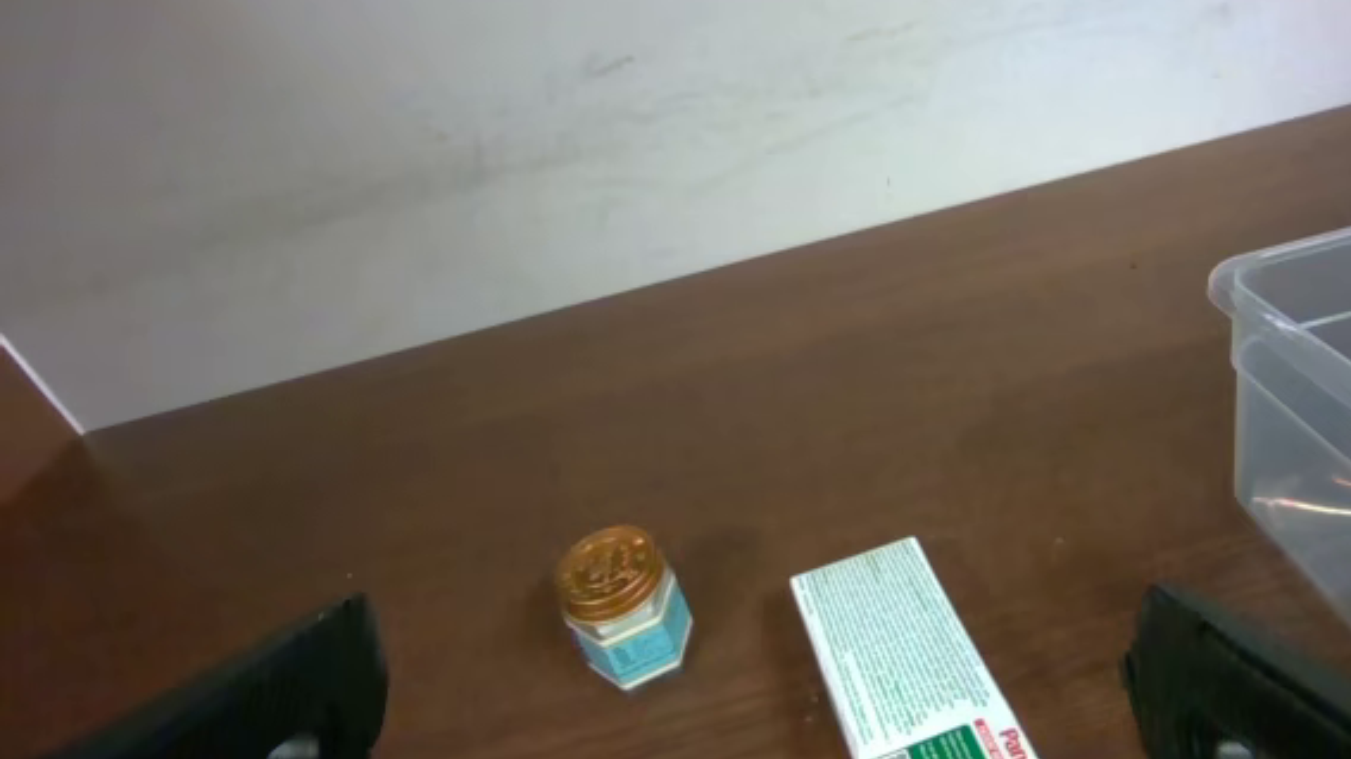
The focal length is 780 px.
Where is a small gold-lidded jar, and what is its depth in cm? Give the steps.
Pixel: (614, 581)
Edges: (589, 536), (658, 674)
Apparent span = √((658 − 589)² + (674 − 536)²) = 154 px
Real span ≈ 5.9 cm
Depth = focal length × real span ÷ apparent span = 780 × 5.9 ÷ 154 = 29.9 cm
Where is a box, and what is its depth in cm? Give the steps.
Pixel: (933, 731)
Edges: (836, 708), (978, 658)
Apparent span = √((978 − 836)² + (708 − 658)²) = 151 px
Real span ≈ 4.7 cm
Depth = focal length × real span ÷ apparent span = 780 × 4.7 ÷ 151 = 24.3 cm
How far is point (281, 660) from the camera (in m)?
0.076
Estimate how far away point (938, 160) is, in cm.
59.8
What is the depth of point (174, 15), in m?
0.498
